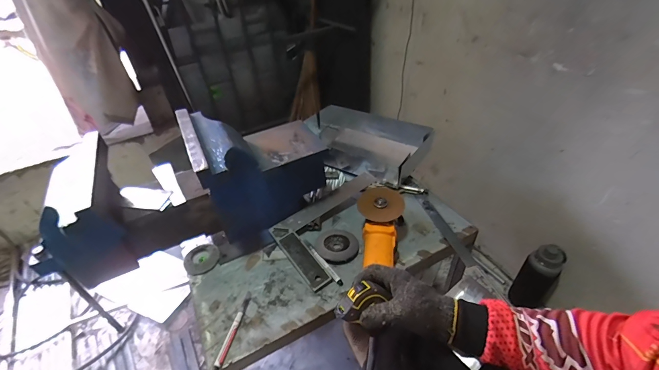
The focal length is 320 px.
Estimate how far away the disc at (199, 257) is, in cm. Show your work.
Opposite edges: (183, 259), (219, 259)
True size ~ 8.0 cm
Size in the image = 219 - 183 = 36 px
Depth = focal length * true size / size in the image = 320 * 8.0 / 36 = 71.1 cm
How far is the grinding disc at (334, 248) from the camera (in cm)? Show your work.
Opposite edges: (314, 246), (359, 246)
True size ~ 10.0 cm
Size in the image = 359 - 314 = 45 px
Depth = focal length * true size / size in the image = 320 * 10.0 / 45 = 71.1 cm
